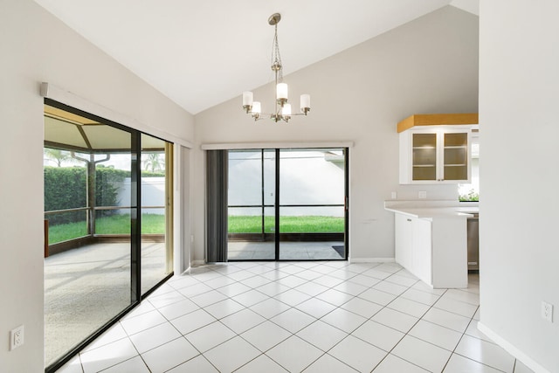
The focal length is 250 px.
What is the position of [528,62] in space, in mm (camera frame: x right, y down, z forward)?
(1819, -905, 1846)

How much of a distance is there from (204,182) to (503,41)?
3.90m

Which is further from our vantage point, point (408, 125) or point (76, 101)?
point (408, 125)

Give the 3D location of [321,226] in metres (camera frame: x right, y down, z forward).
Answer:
(0.83, 0.79, 4.95)

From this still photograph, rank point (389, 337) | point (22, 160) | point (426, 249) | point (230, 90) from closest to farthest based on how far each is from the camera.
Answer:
point (22, 160), point (389, 337), point (426, 249), point (230, 90)

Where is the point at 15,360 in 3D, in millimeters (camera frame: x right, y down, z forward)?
(-1544, 1016, 1479)

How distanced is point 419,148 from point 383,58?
5.29 ft

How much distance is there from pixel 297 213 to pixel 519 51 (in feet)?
11.1

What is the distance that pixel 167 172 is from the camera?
3672 millimetres

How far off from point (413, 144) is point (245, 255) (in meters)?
3.29

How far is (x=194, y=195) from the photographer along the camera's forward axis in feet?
13.8

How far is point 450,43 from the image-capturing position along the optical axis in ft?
13.4

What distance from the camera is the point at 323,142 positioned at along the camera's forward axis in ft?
13.6

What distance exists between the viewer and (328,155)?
4625 mm

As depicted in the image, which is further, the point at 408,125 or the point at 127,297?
the point at 408,125

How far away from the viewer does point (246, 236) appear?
179 inches

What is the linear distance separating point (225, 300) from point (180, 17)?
9.35ft

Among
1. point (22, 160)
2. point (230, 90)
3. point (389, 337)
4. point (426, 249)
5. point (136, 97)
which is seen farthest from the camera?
point (230, 90)

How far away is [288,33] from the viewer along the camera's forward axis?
122 inches

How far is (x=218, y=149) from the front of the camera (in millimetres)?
4184

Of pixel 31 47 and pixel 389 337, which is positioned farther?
pixel 389 337

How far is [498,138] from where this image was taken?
212 cm

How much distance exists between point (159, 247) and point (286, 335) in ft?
7.79
